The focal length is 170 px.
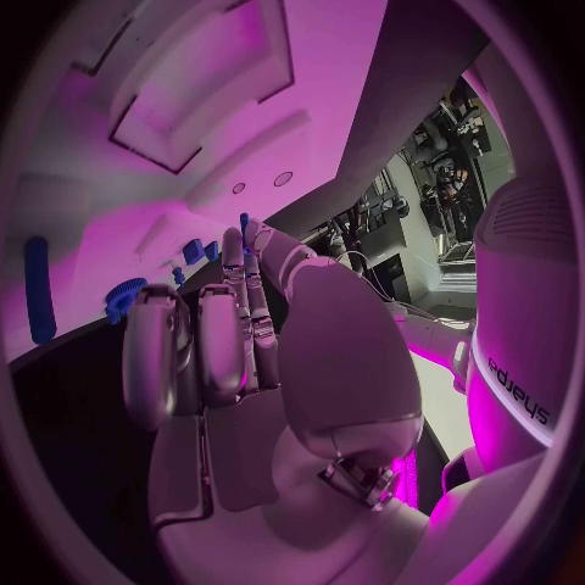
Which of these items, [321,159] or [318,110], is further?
[321,159]

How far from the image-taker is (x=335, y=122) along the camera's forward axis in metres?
0.113

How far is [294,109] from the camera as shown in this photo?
8.5 centimetres

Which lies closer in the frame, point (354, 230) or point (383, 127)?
point (383, 127)

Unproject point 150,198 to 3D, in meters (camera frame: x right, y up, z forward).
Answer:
(-0.096, 0.053, 0.083)

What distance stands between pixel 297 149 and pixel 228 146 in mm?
63

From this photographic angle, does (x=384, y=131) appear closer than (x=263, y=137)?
No

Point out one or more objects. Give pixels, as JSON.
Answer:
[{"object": "blue cylinder", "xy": [39, 306]}]

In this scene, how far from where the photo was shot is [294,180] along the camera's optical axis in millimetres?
182

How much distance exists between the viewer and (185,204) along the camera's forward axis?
114 mm

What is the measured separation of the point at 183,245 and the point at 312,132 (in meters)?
0.160

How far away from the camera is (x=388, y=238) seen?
1294 millimetres

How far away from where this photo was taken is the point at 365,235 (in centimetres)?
135.4

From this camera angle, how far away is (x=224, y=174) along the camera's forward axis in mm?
107

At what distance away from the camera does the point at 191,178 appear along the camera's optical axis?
3.77 inches

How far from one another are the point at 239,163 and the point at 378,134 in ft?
0.631

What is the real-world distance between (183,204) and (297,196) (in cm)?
17.8

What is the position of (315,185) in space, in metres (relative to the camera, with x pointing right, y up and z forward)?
(0.043, 0.135, 0.237)
